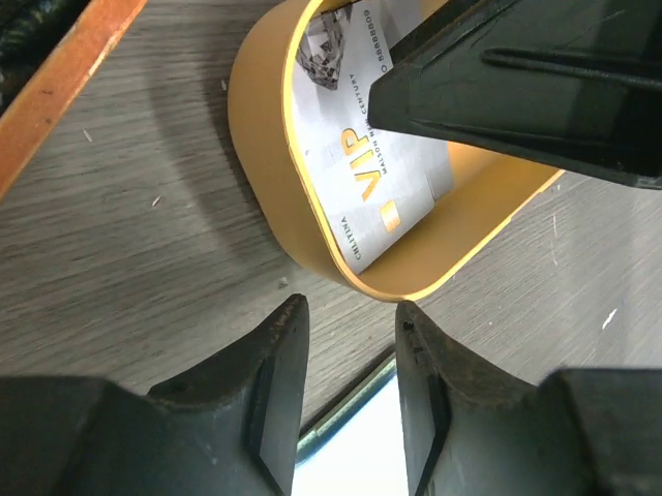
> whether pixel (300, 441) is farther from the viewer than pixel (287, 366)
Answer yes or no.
Yes
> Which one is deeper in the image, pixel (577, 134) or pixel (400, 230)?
Pixel (400, 230)
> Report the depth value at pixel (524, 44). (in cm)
10.8 centimetres
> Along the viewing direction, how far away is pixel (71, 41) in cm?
7.8 centimetres
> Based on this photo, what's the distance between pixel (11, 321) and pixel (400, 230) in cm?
12.9 centimetres
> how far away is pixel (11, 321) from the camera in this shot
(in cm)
12.1 centimetres
